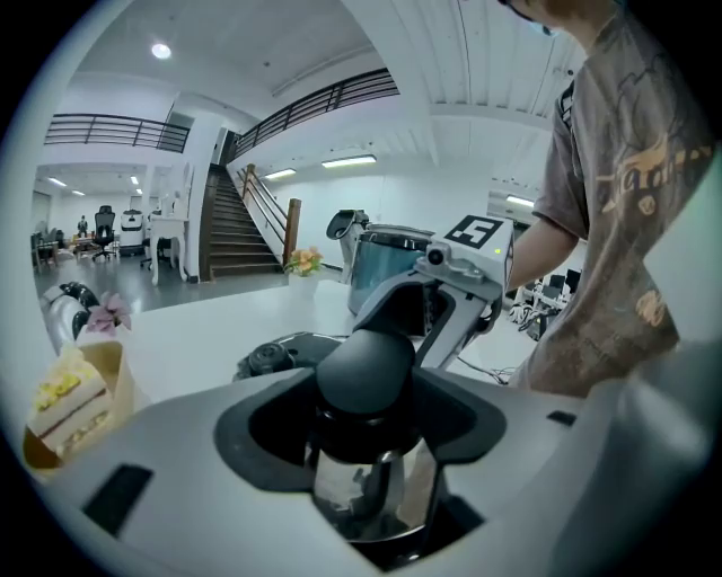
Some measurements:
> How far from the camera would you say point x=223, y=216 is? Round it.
roughly 260 centimetres
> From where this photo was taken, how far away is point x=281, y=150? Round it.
roughly 292 centimetres
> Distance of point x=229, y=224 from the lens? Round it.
roughly 259 centimetres
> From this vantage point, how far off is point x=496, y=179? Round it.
roughly 258 centimetres
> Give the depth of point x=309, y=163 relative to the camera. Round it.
roughly 361 centimetres
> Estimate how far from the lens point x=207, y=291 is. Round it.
roughly 146 centimetres
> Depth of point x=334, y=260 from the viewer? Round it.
roughly 386 centimetres
